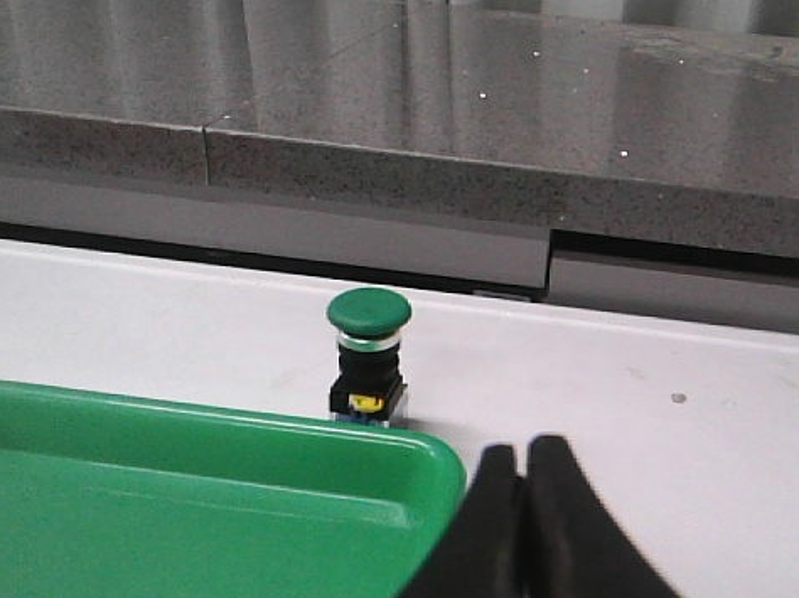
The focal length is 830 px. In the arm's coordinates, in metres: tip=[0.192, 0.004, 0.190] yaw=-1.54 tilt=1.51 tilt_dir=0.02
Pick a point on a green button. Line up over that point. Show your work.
Green button: pixel (363, 312)
Where the gripper would land: below the image
Gap right in the image ≈ -0.067 m
Gap up in the image ≈ 0.244 m
Image right, in the arm's axes = (cos(yaw), sin(yaw)) = (cos(-1.54), sin(-1.54)) = (0.031, -1.000)
Image up, in the arm's axes = (-sin(yaw), cos(yaw)) = (1.000, 0.031)
Move = gap right · image right + gap up · image up = -0.067 · (0.031, -1.000) + 0.244 · (1.000, 0.031) = (0.242, 0.075) m
Goal = tip + move = (0.192, 0.004) + (0.242, 0.075) = (0.434, 0.079) m
Length of the move = √(0.242² + 0.075²) = 0.253 m
Already lined up (within 0.02 m)? 0.253 ≥ 0.02, so no
